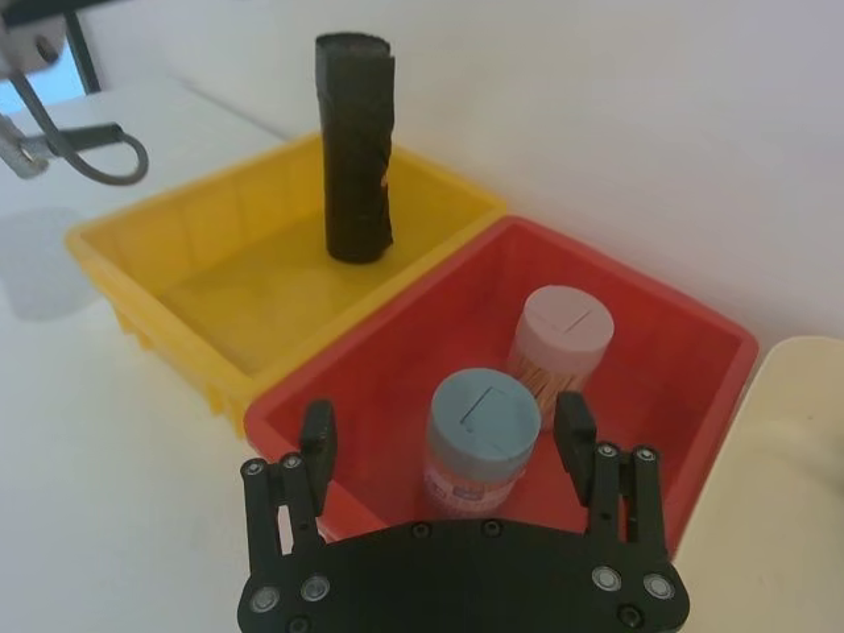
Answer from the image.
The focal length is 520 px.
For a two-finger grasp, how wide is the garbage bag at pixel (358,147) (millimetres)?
Maybe 45 millimetres.
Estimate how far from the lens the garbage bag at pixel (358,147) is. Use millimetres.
Depth: 342 millimetres.
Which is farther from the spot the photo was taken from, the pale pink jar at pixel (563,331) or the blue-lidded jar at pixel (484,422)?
The pale pink jar is the more distant one.
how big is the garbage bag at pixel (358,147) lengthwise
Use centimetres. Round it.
Estimated 16 centimetres.
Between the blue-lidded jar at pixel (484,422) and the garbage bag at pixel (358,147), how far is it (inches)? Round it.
Around 8 inches.
